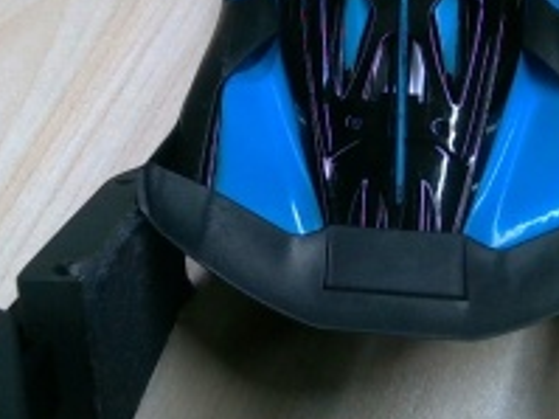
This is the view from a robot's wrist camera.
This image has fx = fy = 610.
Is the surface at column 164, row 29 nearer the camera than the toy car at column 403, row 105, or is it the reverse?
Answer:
the toy car at column 403, row 105
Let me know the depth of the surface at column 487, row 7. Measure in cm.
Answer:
7.8 cm
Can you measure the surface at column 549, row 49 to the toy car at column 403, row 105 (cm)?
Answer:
2.3 cm
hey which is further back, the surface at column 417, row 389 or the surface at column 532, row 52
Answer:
the surface at column 417, row 389
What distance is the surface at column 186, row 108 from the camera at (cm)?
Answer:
8.1 cm
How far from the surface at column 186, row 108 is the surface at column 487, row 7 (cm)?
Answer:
4.3 cm
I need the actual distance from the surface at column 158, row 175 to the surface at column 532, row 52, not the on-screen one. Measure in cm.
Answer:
5.1 cm
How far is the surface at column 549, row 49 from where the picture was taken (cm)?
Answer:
7.7 cm
